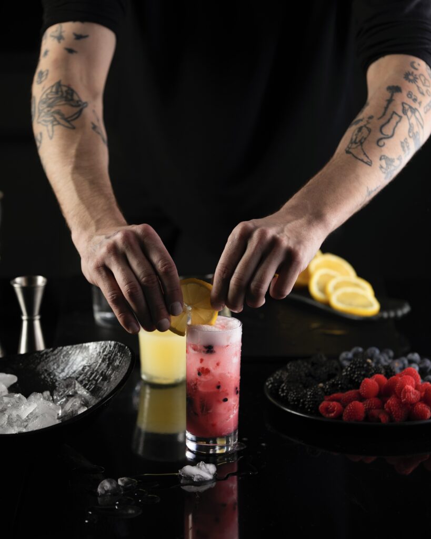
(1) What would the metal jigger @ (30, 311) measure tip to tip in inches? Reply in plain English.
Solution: 3.9 inches or so.
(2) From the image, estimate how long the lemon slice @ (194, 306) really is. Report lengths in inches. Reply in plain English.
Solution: 2.5 inches, roughly.
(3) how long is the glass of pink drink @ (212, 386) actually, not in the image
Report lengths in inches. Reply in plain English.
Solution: Roughly 5.8 inches at its longest.
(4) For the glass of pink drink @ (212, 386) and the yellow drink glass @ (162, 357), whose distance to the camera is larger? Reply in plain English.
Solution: The yellow drink glass.
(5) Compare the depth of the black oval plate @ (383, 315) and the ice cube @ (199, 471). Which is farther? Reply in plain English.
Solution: I think the black oval plate.
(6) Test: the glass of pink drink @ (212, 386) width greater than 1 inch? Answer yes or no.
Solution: Yes
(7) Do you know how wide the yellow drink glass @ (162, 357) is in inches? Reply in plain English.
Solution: About 2.3 inches across.
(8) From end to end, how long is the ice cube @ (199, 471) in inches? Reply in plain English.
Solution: Roughly 1.5 inches at its longest.
